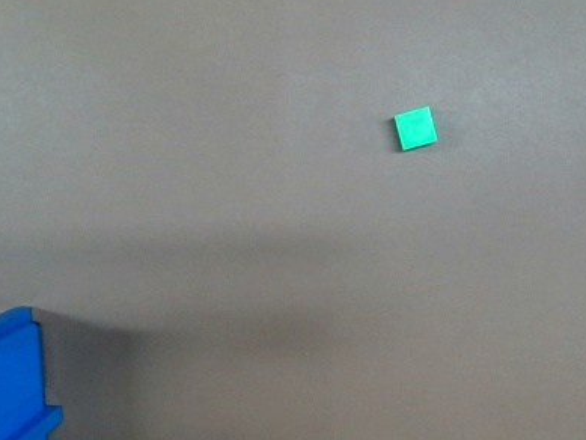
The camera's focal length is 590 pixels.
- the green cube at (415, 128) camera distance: 57 centimeters
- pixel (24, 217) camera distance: 67 centimeters
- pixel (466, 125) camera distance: 58 centimeters
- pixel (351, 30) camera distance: 59 centimeters
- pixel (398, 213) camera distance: 60 centimeters
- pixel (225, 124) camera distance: 62 centimeters
